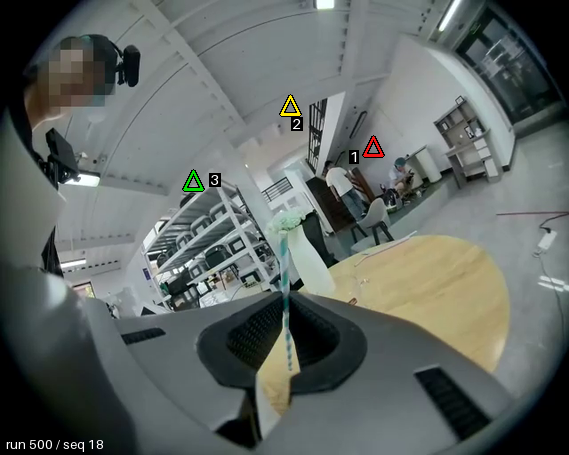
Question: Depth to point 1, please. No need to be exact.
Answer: Approx. 3.3 metres

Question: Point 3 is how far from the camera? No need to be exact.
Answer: Approx. 2.1 metres

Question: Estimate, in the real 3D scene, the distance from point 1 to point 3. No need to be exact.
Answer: Approx. 4.8 metres

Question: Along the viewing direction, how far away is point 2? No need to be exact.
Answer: Approx. 1.8 metres

